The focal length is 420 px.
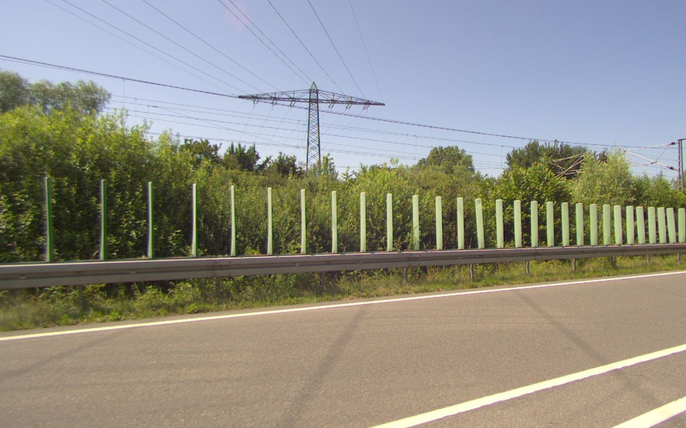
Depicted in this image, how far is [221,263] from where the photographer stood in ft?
23.7

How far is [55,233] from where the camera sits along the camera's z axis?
7.98 metres

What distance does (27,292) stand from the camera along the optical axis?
7.68 metres

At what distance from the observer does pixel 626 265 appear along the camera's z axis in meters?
12.3

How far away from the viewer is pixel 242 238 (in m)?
9.56

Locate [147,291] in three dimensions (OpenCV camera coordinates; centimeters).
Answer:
(-385, 147, 852)

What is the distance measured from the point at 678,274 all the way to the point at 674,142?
29761mm

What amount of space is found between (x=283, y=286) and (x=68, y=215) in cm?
439

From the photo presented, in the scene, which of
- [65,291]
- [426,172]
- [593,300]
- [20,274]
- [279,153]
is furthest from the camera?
[426,172]

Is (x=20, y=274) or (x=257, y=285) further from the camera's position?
(x=257, y=285)

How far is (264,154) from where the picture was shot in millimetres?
41950

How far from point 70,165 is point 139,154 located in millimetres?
1244

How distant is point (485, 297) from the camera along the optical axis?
7536 millimetres

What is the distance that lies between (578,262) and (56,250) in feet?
42.6

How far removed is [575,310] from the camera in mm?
6556

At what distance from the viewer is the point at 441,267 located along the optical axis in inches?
478

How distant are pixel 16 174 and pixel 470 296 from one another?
9.17 meters

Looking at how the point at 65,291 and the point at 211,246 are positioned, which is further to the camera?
the point at 211,246

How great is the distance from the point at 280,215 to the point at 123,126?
3860 mm

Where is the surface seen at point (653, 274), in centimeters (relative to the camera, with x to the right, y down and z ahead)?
(837, 156, 1098)

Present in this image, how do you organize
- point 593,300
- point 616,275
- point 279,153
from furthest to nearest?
point 279,153, point 616,275, point 593,300

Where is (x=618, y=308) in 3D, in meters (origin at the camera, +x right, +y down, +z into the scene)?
(4.59, 1.51, 6.79)

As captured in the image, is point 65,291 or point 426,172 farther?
point 426,172
